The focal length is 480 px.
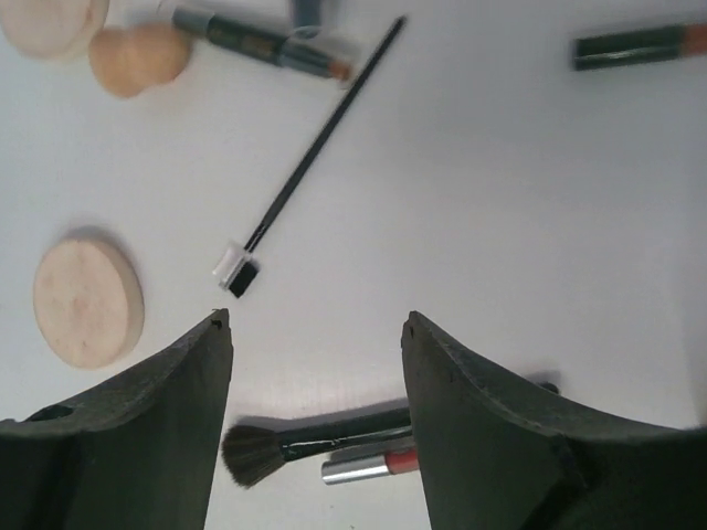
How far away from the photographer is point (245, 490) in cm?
29.5

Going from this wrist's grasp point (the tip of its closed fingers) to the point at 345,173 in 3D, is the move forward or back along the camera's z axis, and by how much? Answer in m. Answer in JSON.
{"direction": "forward", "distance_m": 0.104}

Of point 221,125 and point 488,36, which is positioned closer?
point 488,36

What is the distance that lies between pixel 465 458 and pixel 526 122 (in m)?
0.179

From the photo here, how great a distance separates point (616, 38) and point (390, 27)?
0.100m

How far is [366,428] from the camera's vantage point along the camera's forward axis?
10.12 inches

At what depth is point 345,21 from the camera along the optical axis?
0.245 metres

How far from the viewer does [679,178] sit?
0.684 feet

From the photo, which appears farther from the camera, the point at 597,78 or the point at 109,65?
the point at 109,65

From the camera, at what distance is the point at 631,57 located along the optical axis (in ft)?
0.658

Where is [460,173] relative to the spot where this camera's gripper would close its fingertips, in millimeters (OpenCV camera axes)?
(63, -61, 86)

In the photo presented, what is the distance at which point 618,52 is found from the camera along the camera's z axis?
0.201 m

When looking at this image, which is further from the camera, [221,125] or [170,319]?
[170,319]

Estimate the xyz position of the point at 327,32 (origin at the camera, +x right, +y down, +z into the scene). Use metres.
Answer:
(-0.014, -0.122, 0.248)

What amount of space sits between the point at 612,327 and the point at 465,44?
14.7cm

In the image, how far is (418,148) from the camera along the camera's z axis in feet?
0.789

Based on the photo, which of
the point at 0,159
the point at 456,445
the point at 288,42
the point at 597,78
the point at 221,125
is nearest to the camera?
the point at 456,445

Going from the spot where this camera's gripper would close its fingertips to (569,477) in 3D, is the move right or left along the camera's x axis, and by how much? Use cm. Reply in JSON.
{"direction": "right", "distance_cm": 3.5}

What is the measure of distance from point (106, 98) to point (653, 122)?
0.304 metres

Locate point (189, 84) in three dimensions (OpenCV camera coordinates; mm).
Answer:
(-98, -108, 277)

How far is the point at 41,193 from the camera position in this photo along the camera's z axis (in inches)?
12.79

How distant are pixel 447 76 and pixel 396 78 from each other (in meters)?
0.026

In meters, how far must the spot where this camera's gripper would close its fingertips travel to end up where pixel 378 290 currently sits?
0.109

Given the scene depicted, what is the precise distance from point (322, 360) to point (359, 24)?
180mm

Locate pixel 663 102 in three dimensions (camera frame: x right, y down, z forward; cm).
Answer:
(13.0, -6.8, 20.7)

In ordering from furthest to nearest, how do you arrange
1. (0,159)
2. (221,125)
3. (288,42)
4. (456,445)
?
(0,159) → (221,125) → (288,42) → (456,445)

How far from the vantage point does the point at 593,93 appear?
0.704 feet
